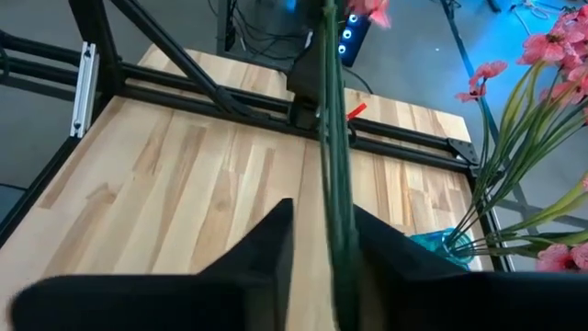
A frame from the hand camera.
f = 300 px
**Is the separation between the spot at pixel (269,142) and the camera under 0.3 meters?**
no

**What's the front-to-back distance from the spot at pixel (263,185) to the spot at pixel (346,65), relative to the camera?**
1.647 meters

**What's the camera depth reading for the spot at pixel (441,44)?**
2.747 meters

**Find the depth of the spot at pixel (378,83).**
2.174 meters

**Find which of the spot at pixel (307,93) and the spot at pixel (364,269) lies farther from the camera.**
the spot at pixel (307,93)

